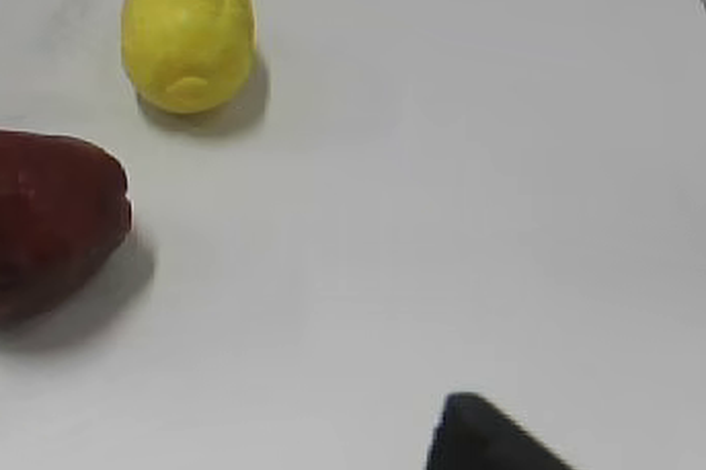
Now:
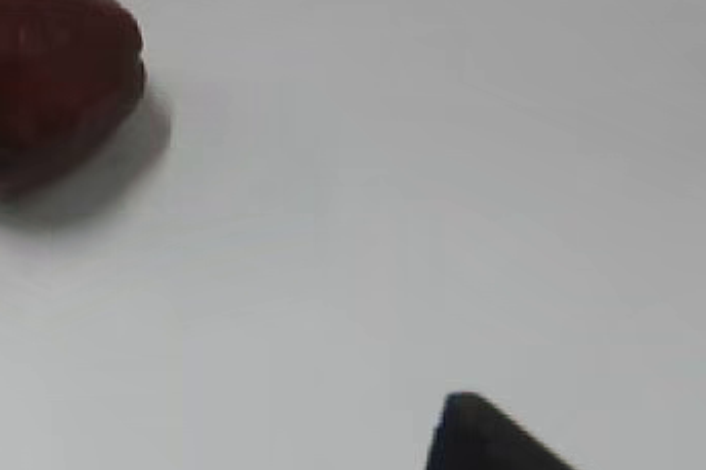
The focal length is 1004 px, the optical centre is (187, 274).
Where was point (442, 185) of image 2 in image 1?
[404, 305]
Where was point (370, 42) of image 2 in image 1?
[331, 184]
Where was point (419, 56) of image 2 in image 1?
[376, 195]
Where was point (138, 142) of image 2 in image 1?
[125, 275]
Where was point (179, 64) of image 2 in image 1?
[160, 207]
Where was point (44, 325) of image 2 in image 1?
[39, 441]
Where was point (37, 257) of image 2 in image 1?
[33, 380]
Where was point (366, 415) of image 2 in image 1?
out of view
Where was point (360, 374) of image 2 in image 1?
out of view
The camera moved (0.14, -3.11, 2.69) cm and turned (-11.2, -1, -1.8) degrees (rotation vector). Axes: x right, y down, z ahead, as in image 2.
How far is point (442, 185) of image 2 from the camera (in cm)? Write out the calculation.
Match in image 1: (404, 305)
Lens distortion: small
Corrected for the turn = (404, 305) rotated by (11.2, 1, 1.8) degrees = (427, 114)
Disparity in y = 114 - 185 = -71 px
Pixels from centre = 114 - 274 = -160 px
Depth = (focal length × move down - pixels from centre × move ahead) / disparity = (1004 × (-3.11) - (-160) × 2.69) / (-71) = (-3122.44 - (-430.4)) / (-71) = -2692.04 / (-71) = 37.9 cm
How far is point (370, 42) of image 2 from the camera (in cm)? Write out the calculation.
Match in image 1: (331, 184)
Lens distortion: small
Corrected for the turn = (331, 184) rotated by (11.2, 1, 1.8) degrees = (361, -15)
Disparity in y = -15 - 42 = -57 px
Pixels from centre = -15 - 274 = -289 px
Depth = (focal length × move down - pixels from centre × move ahead) / disparity = (1004 × (-3.11) - (-289) × 2.69) / (-57) = (-3122.44 - (-777.41)) / (-57) = -2345.03 / (-57) = 41.1 cm
